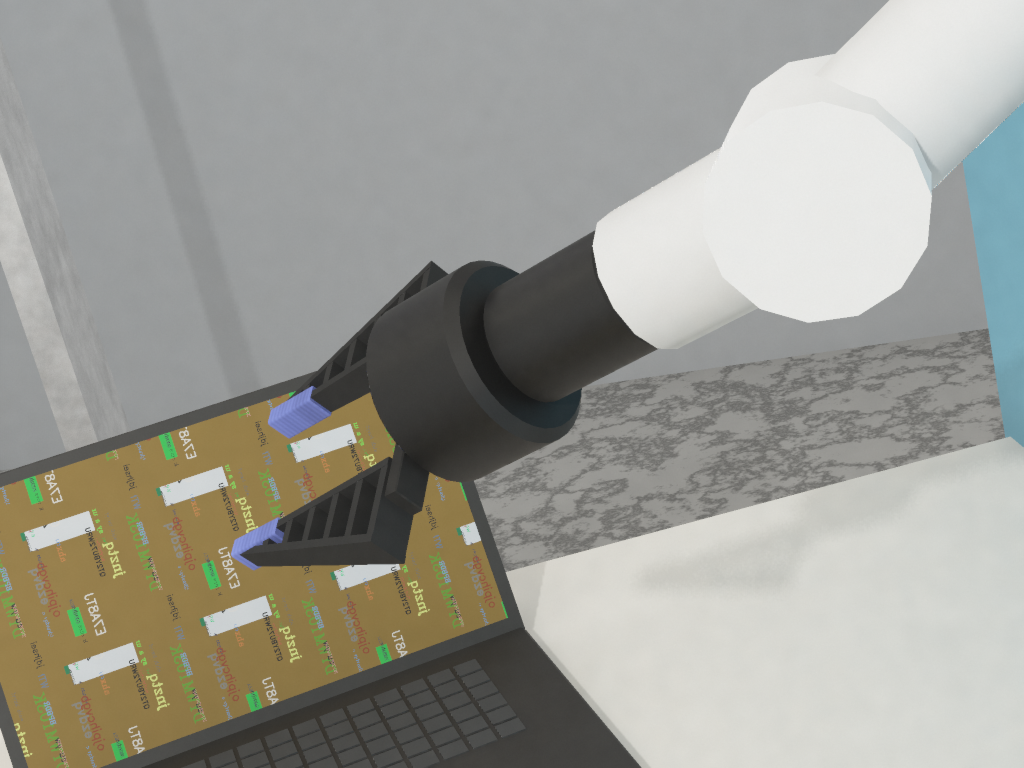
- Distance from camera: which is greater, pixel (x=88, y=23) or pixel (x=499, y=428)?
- Pixel (x=88, y=23).
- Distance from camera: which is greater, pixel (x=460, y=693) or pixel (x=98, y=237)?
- Pixel (x=98, y=237).
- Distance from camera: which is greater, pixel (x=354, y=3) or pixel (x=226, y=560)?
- Pixel (x=354, y=3).
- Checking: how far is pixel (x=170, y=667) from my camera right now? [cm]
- 113 cm.
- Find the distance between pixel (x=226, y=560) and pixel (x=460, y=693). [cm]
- 18 cm.
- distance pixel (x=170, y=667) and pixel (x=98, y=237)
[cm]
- 304 cm.
